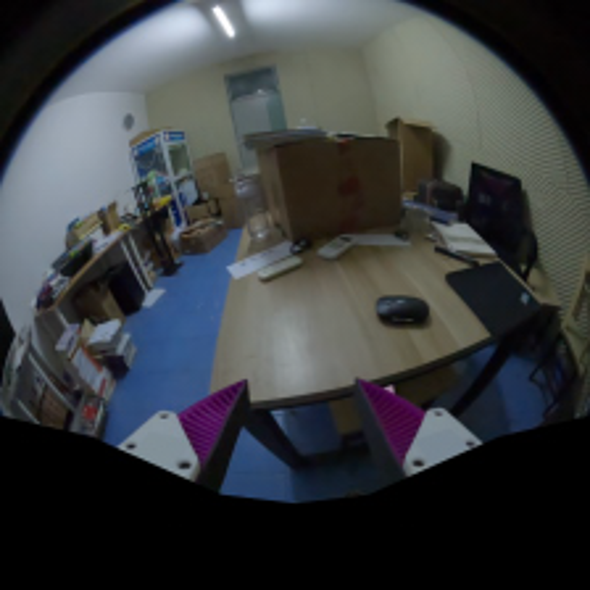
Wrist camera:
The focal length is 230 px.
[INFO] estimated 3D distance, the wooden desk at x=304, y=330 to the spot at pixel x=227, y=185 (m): 3.146
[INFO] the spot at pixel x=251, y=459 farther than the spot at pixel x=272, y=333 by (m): 0.379
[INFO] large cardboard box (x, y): x=330, y=185
